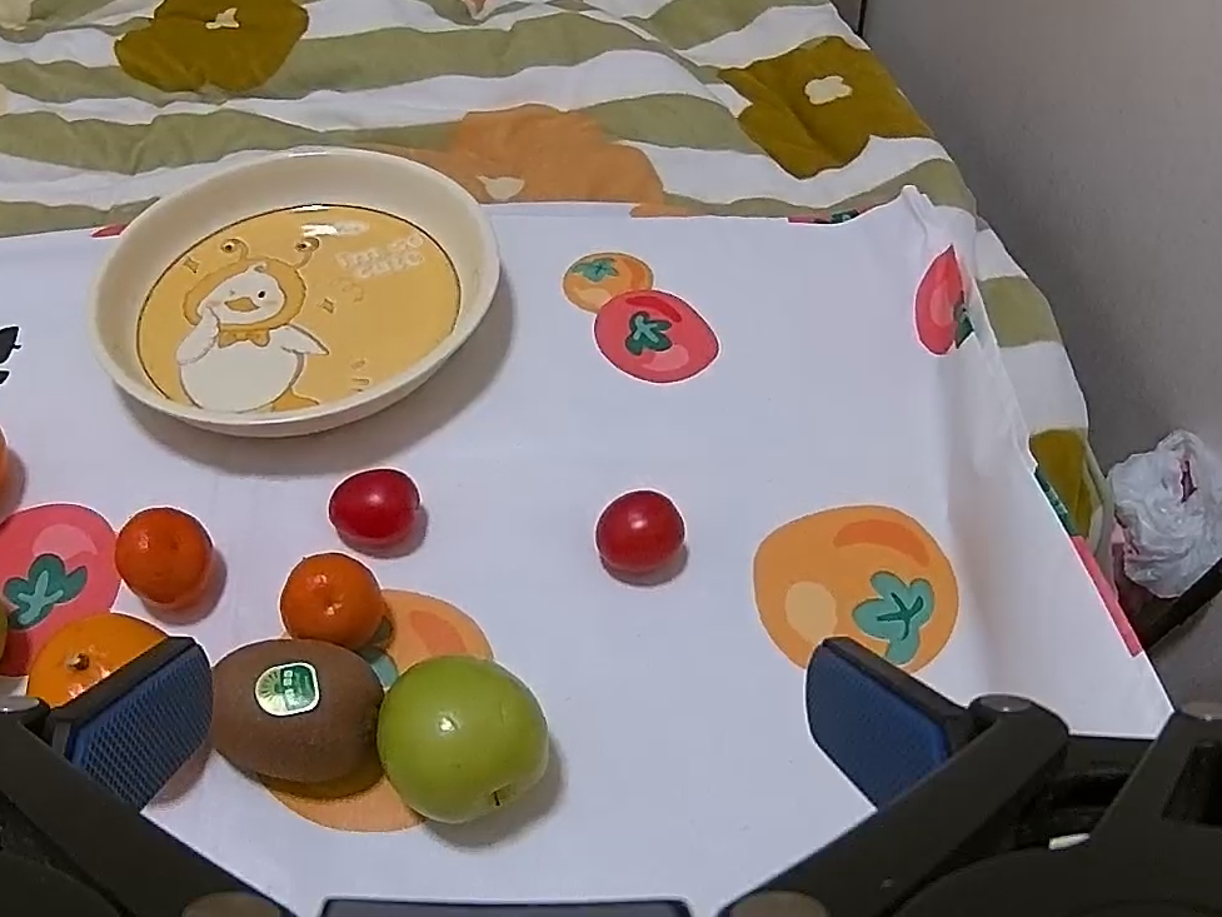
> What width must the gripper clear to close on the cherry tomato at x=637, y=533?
~3.4 centimetres
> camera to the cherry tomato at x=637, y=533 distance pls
~34.6 centimetres
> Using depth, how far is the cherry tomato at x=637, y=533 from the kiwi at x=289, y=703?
~14.3 centimetres
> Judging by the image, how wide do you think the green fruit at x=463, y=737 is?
~5.2 centimetres
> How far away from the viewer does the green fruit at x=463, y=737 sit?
~27.2 centimetres
